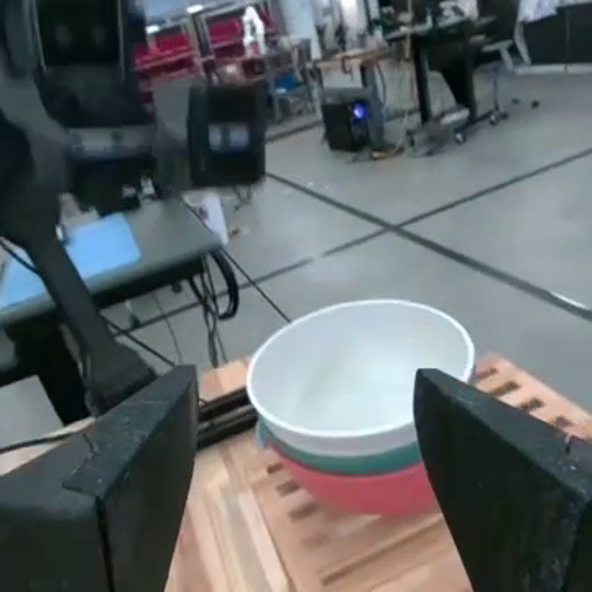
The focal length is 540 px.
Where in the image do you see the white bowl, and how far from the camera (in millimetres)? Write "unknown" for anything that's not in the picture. (360, 370), 423 millimetres
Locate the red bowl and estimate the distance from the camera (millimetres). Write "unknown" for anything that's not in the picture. (372, 482), 322 millimetres
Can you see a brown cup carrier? No.
